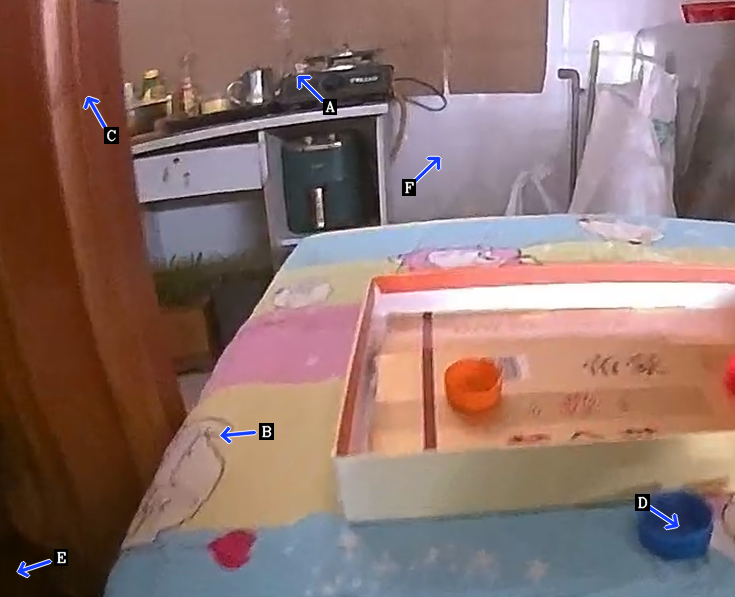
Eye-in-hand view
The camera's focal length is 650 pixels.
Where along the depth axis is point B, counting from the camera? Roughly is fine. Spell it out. three hundred forty millimetres
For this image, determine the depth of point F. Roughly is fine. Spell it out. two thousand two hundred four millimetres
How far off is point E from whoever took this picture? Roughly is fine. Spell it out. two hundred fourteen millimetres
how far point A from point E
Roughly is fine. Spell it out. one thousand six hundred eighty-eight millimetres
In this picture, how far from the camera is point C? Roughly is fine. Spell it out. two hundred eighty-nine millimetres
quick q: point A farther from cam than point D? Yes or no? yes
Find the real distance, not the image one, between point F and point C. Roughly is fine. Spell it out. one thousand nine hundred eighty-seven millimetres
